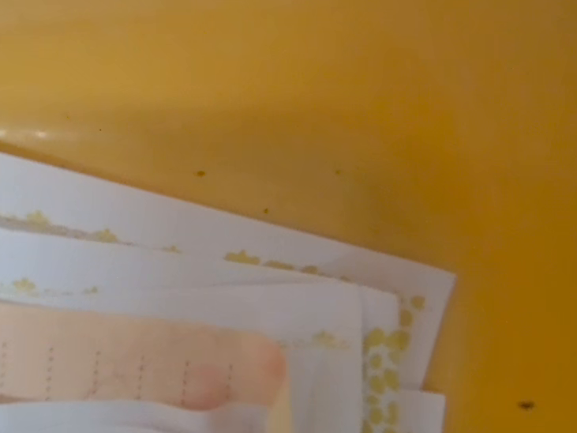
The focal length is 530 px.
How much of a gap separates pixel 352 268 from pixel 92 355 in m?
0.05

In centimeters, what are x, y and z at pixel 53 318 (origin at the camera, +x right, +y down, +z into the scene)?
(-3.9, 1.6, 8.2)

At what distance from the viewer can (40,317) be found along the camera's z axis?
0.269 feet

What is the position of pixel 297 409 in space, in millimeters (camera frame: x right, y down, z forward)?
(1, 31, 90)

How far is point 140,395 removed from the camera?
0.08m

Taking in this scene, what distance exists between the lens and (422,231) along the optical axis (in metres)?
0.10

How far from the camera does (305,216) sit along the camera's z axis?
95 millimetres

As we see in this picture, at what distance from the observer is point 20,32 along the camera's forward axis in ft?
0.24

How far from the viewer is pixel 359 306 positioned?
0.310 feet

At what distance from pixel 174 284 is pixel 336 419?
36 millimetres

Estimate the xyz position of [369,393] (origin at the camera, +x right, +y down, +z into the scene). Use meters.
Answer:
(0.014, 0.030, 0.095)

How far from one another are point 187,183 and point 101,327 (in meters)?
0.03

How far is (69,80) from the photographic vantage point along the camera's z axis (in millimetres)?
80

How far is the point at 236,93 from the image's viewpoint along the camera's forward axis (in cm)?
8.5

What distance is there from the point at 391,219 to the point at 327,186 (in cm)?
1.3

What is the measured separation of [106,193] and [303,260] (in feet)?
0.12

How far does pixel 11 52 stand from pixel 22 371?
46 mm

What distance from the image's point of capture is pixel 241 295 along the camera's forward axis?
0.298ft
